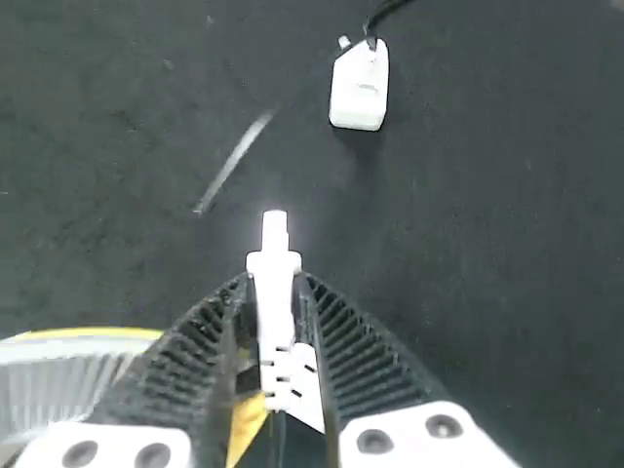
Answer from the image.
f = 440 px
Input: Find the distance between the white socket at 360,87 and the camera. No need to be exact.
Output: Measured from the camera, the white socket at 360,87 is 23 centimeters away.
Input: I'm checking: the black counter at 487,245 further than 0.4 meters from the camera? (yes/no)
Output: no
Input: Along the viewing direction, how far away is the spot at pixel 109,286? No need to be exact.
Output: The distance between the lens and the spot at pixel 109,286 is 21 centimeters.
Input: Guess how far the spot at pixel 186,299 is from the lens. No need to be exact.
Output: The estimated depth of the spot at pixel 186,299 from the camera is 22 centimeters.
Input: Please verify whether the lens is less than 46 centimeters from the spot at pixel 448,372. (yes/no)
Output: yes
